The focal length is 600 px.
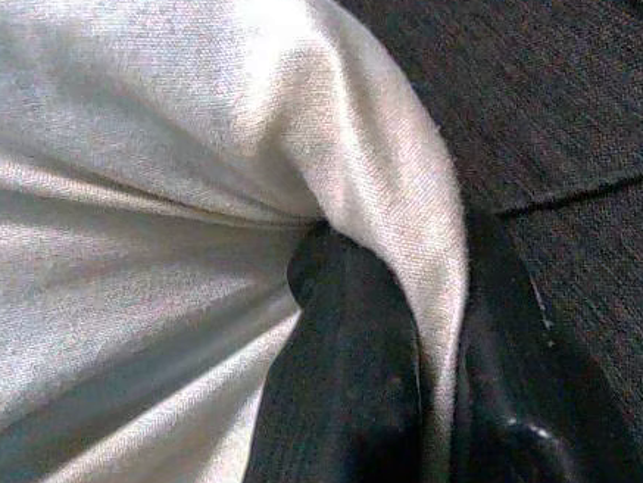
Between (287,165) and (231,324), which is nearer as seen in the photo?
(287,165)

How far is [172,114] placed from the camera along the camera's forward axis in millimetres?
75

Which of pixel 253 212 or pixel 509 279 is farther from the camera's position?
pixel 253 212

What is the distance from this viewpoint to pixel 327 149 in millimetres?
70

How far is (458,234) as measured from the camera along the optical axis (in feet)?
0.218

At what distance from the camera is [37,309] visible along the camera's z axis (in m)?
0.093

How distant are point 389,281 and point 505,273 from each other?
0.043 ft

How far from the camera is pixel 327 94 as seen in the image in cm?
6.7

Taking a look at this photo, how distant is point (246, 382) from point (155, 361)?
1.5 cm

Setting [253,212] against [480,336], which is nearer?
[480,336]

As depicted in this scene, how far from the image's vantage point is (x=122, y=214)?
9.3cm

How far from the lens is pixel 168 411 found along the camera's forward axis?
0.095 m

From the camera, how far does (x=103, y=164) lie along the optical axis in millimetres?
85

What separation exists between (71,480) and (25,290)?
29mm

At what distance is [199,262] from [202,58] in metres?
0.038

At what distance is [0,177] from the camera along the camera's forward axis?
0.291ft

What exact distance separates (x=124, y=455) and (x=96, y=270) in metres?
0.028

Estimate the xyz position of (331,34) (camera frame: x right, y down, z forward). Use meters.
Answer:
(0.001, -0.024, 0.067)

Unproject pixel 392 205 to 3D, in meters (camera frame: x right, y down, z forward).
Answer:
(0.008, -0.004, 0.068)

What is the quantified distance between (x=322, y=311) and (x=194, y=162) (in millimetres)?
30

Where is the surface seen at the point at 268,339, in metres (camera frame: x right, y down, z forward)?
(-0.008, 0.016, 0.099)
